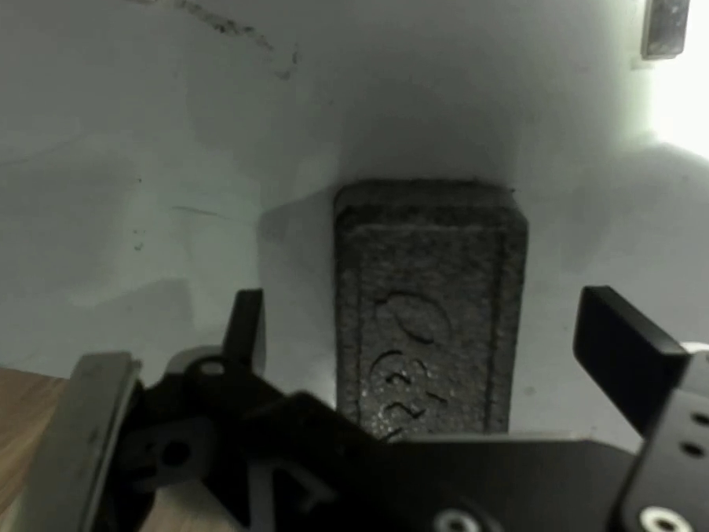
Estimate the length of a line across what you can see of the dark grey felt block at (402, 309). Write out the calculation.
True size ≈ 4.8 cm
Endpoints: (334, 309), (520, 309)
Size in pixels = 520 − 334 = 186 px
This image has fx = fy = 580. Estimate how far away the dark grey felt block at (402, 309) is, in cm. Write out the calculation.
Distance from the camera = focal length × true size / size in pixels = 580 × 4.8 / 186 = 15.0 cm
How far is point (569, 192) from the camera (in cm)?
16.6
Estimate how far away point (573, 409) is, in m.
0.185
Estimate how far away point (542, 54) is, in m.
0.157
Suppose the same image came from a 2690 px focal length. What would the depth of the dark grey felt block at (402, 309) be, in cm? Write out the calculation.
Distance from the camera = focal length × true size / size in pixels = 2690 × 4.8 / 186 = 69.4 cm
